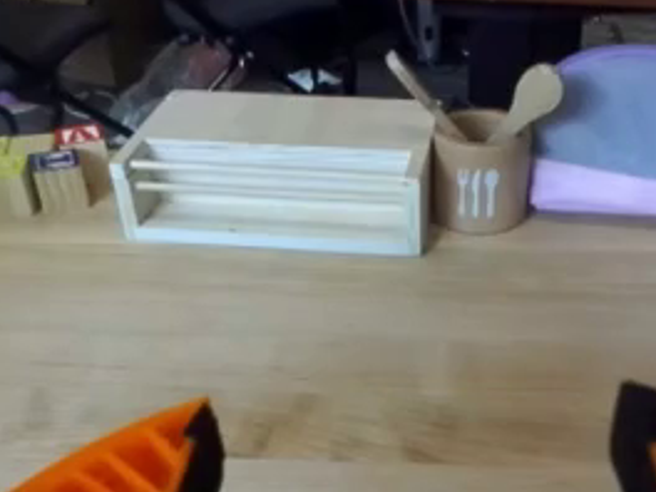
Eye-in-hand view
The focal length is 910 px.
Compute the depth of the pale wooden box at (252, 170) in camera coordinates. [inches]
22.1 inches

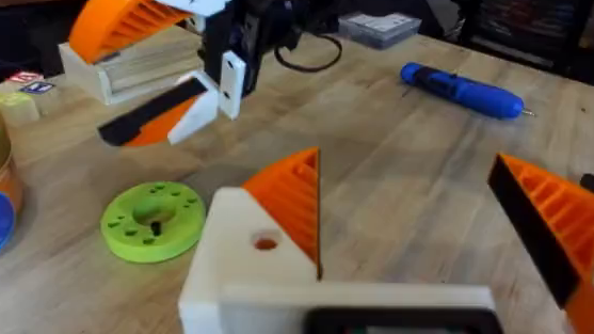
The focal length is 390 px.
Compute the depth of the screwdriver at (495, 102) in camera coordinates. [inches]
24.5 inches

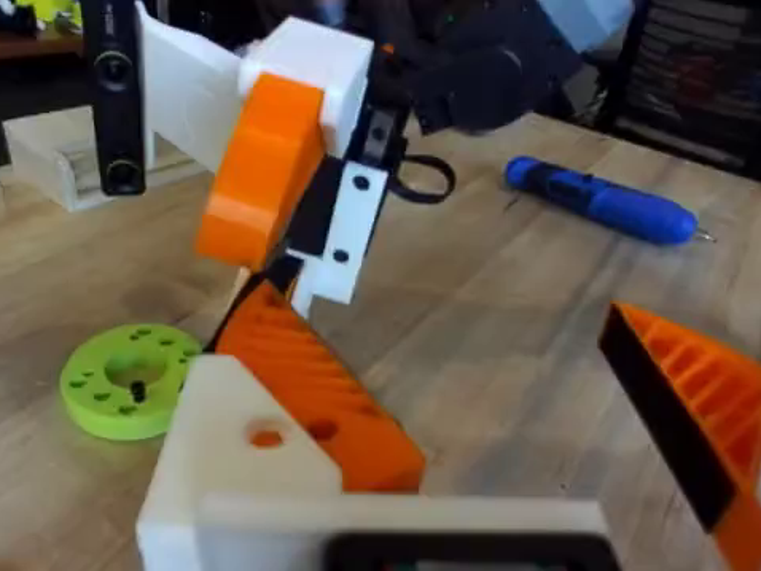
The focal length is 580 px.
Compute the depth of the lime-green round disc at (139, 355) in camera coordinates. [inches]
15.5 inches

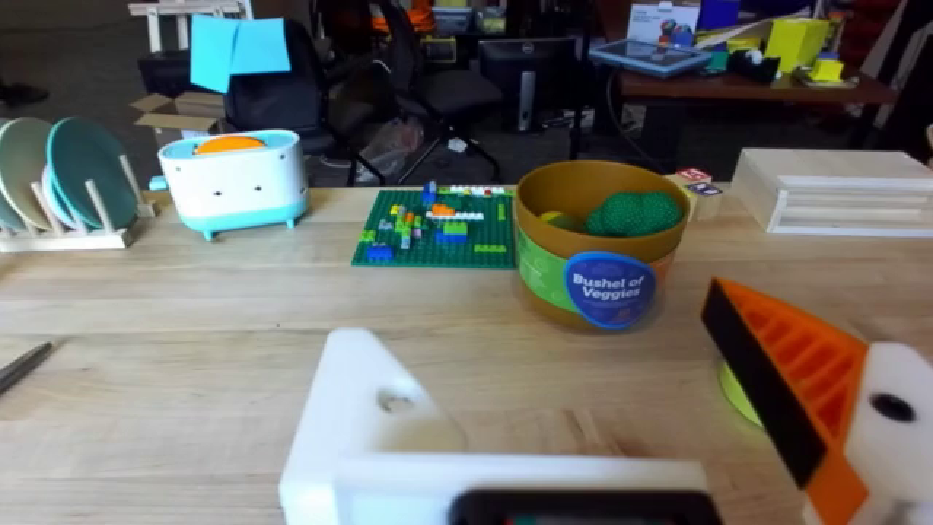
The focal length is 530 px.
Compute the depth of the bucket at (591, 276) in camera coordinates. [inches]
15.9 inches

